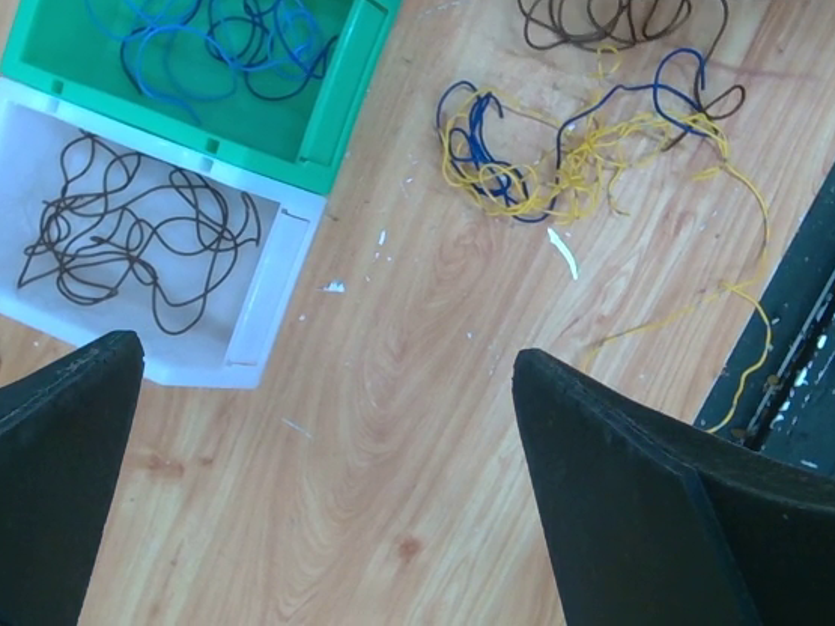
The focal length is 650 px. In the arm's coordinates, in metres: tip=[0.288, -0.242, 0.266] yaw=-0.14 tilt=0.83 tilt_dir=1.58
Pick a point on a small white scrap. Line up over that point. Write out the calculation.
Small white scrap: pixel (552, 235)
Going straight down, the gripper lands at: (398, 281)
Offset right in the picture ~ 0.090 m
Offset up in the picture ~ 0.030 m
Picture right, in the arm's axes = (cos(yaw), sin(yaw)) = (cos(-0.14), sin(-0.14)) = (0.990, -0.140)
Picture up, in the arm's axes = (-sin(yaw), cos(yaw)) = (0.140, 0.990)
Move = offset right * picture right + offset up * picture up = 0.090 * (0.990, -0.140) + 0.030 * (0.140, 0.990) = (0.093, 0.017) m
Target = tip + move = (0.288, -0.242) + (0.093, 0.017) = (0.381, -0.225) m
Distance to move = sqrt(0.093**2 + 0.017**2) = 0.095 m
Lined up already (within 0.02 m)? 0.095 >= 0.02, so no
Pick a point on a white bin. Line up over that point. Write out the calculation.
White bin: pixel (211, 355)
Going straight down, the gripper lands at: (398, 281)
Offset right in the picture ~ -0.103 m
Offset up in the picture ~ -0.043 m
Picture right, in the arm's axes = (cos(yaw), sin(yaw)) = (cos(-0.14), sin(-0.14)) = (0.990, -0.140)
Picture up, in the arm's axes = (-sin(yaw), cos(yaw)) = (0.140, 0.990)
Move = offset right * picture right + offset up * picture up = -0.103 * (0.990, -0.140) + (-0.043) * (0.140, 0.990) = (-0.108, -0.028) m
Target = tip + move = (0.288, -0.242) + (-0.108, -0.028) = (0.180, -0.270) m
Distance to move = sqrt((-0.108)**2 + (-0.028)**2) = 0.112 m
Lined up already (within 0.02 m)? 0.112 >= 0.02, so no
